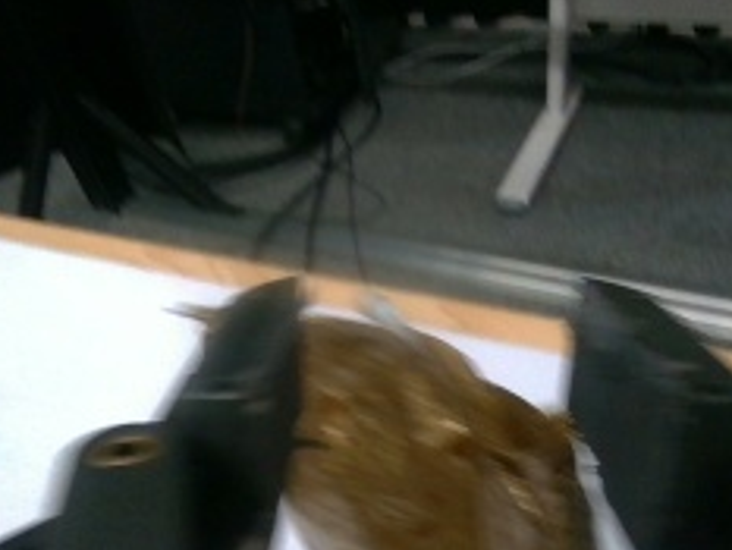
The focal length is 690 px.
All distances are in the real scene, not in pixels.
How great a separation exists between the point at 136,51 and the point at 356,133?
579 millimetres

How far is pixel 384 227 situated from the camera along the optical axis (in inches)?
58.68

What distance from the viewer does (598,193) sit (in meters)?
1.47

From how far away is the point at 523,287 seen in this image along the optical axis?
1.29 meters

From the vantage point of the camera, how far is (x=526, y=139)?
1.65m

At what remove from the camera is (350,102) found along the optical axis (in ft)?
6.16

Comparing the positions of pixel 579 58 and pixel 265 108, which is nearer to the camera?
pixel 265 108

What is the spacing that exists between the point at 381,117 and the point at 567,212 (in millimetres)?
618

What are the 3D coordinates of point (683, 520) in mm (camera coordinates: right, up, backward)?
(34, -26, -72)

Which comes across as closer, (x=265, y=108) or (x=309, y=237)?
(x=309, y=237)

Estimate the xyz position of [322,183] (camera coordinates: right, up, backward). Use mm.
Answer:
(-105, 218, -1656)

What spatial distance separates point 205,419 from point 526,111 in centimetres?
177.8

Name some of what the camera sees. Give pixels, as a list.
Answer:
- packet [444,507]

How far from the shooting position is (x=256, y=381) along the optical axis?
7.4cm

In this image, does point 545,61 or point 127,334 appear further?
point 545,61

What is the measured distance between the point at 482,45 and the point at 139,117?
3.381ft

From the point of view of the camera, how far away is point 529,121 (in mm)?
1710

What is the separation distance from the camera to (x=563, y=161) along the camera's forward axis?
1566mm
